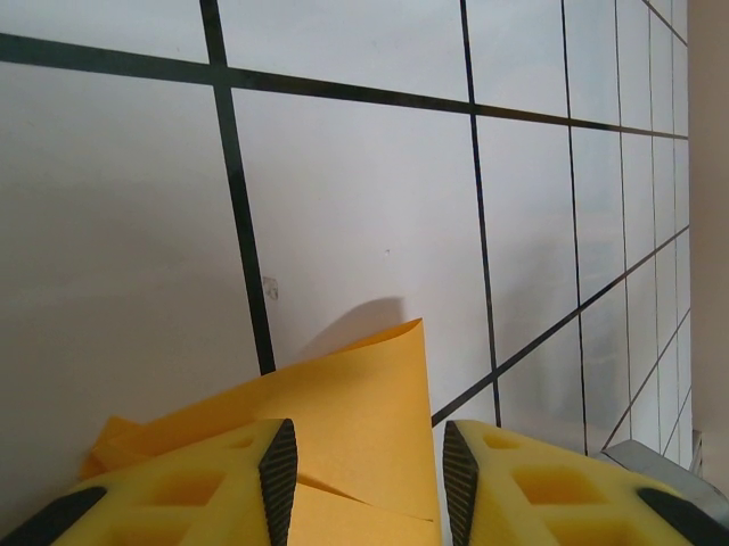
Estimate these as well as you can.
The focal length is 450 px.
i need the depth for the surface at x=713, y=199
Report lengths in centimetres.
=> Around 55.1 centimetres.
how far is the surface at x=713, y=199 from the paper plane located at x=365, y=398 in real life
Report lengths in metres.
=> Best guess: 0.626 metres.
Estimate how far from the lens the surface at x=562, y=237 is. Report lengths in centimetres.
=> Its depth is about 22.6 centimetres.
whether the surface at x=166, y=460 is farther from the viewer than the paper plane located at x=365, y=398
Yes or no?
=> No.
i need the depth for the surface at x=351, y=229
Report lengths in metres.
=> The camera is 0.117 metres from the surface at x=351, y=229.
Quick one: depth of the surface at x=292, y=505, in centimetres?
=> Maybe 10.0 centimetres.
